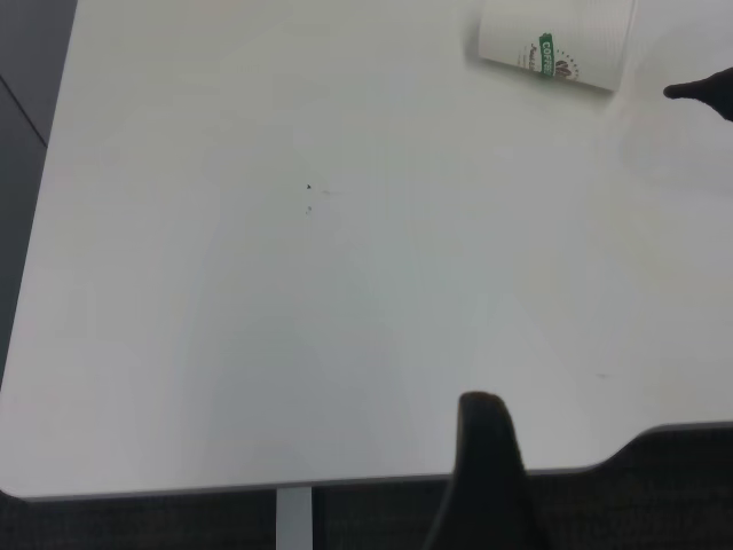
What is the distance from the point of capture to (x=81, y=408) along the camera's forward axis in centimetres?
49.7

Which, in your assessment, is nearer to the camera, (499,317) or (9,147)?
(499,317)

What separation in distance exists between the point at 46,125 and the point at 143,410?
79.9 cm

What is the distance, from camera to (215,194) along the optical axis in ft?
1.894

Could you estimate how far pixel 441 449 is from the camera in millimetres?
482

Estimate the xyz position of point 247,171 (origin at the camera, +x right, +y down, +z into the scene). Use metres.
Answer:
(-0.106, -0.094, 0.587)

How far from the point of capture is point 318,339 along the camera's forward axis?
519 millimetres

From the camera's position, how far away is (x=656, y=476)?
1248mm

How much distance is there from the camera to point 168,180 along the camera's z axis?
58.3 centimetres

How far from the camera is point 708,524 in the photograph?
121.2cm

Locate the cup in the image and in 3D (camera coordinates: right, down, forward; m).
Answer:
[558, 46], at (0.151, -0.195, 0.582)

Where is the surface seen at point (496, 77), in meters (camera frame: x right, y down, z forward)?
(0.109, -0.185, 0.632)

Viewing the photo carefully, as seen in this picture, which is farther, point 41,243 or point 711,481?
point 711,481

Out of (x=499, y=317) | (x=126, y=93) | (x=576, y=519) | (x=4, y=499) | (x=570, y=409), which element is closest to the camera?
(x=570, y=409)

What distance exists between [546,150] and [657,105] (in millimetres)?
111

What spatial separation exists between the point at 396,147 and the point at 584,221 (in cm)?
16.7

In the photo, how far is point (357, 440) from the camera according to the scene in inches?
19.08

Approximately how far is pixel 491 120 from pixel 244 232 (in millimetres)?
234
